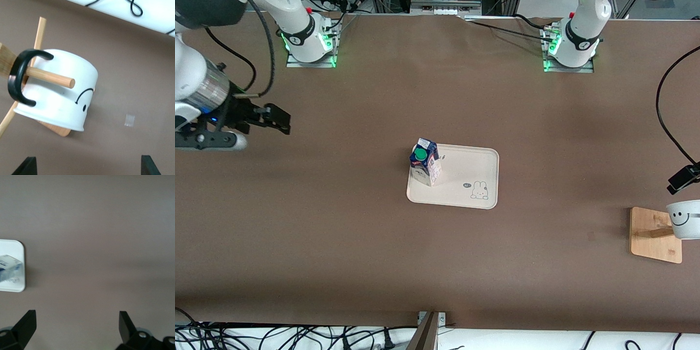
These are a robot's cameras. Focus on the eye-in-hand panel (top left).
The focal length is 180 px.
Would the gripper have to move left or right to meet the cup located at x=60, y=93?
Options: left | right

left

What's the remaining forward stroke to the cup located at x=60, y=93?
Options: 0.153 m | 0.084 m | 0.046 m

0.046 m

